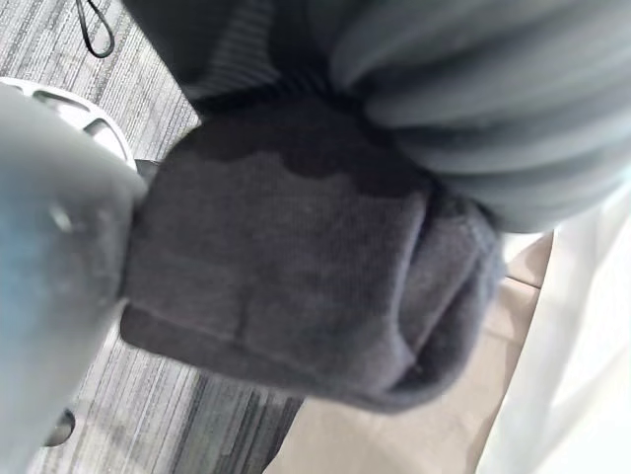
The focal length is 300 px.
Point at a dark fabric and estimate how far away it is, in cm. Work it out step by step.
Pixel: (303, 266)
Endpoints: (148, 198), (485, 307)
Size in the image = √((485 − 148)² + (307 − 198)²) = 354 px
True size ≈ 8.8 cm
Depth = focal length × true size / size in the image = 300 × 8.8 / 354 = 7.5 cm
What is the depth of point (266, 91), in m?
0.074
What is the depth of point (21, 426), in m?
0.077
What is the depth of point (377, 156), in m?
0.070
